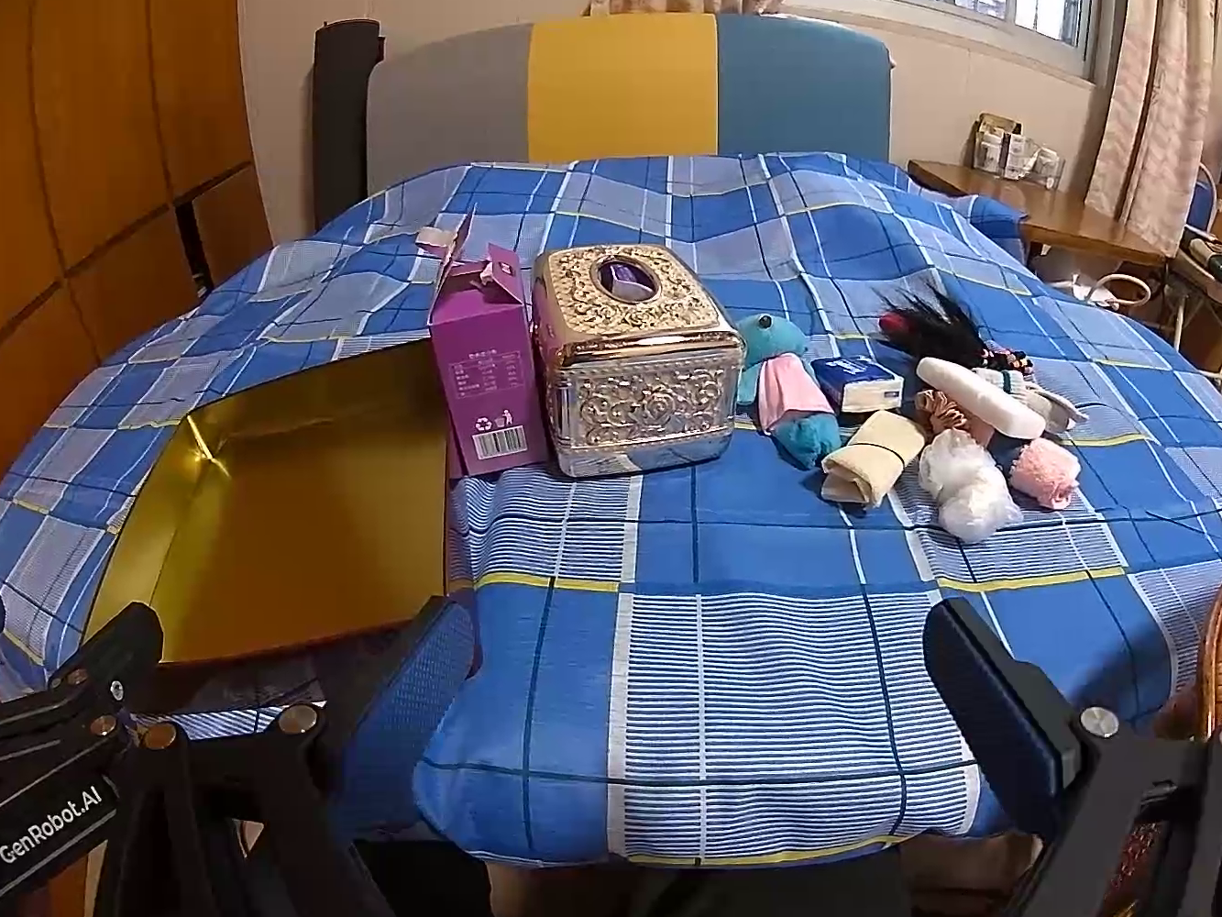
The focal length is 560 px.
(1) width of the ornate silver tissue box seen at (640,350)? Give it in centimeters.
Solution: Probably around 12 centimeters.
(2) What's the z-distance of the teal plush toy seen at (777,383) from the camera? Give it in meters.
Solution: That's 0.42 meters.
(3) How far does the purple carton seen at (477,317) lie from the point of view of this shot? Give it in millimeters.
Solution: About 306 millimeters from the camera.
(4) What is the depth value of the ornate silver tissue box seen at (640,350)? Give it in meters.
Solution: That's 0.32 meters.
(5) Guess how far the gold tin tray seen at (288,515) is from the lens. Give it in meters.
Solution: 0.33 meters from the camera.
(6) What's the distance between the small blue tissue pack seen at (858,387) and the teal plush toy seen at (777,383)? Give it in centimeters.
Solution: My estimate is 6 centimeters.
